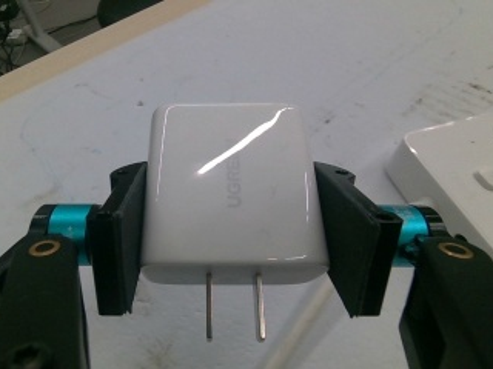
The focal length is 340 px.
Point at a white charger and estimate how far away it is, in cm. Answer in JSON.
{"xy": [233, 226], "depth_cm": 7.5}
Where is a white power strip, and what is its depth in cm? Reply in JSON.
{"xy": [456, 166], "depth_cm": 18.3}
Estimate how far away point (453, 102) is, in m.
0.253
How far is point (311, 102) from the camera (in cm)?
26.6
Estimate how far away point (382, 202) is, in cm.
20.7
